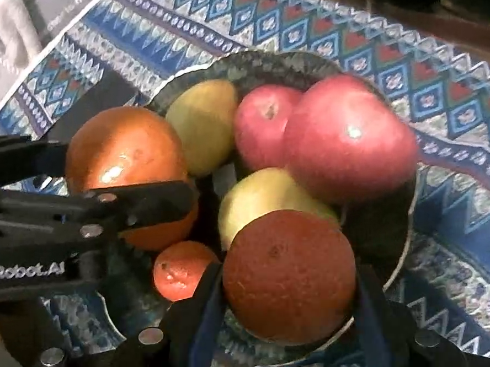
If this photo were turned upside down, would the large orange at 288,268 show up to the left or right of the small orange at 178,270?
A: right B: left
B
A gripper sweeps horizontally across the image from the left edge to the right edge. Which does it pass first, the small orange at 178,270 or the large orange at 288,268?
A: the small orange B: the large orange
A
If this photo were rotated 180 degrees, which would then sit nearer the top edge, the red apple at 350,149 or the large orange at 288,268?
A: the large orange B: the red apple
A
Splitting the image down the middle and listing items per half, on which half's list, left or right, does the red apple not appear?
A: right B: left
B
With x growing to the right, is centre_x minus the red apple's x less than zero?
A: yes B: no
A
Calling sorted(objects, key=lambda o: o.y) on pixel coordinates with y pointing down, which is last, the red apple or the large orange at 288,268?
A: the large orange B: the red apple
A
